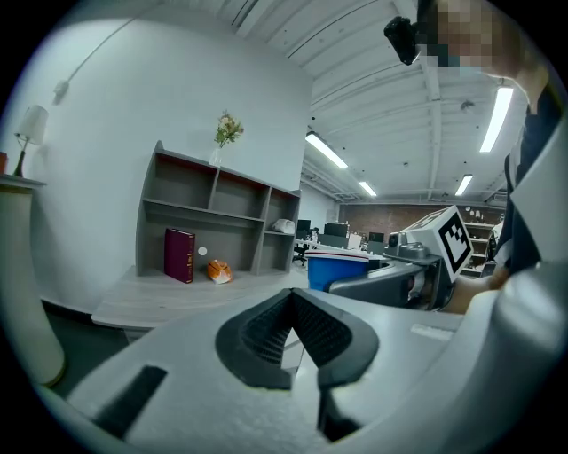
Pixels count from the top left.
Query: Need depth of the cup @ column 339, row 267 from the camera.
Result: 0.119 meters from the camera.
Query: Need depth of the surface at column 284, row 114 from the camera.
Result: 0.944 meters from the camera.
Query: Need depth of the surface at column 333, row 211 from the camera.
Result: 5.211 meters from the camera.
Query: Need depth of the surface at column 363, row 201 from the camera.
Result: 4.824 meters from the camera.
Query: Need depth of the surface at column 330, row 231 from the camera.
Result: 3.122 meters from the camera.
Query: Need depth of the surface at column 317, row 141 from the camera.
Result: 1.883 meters from the camera.
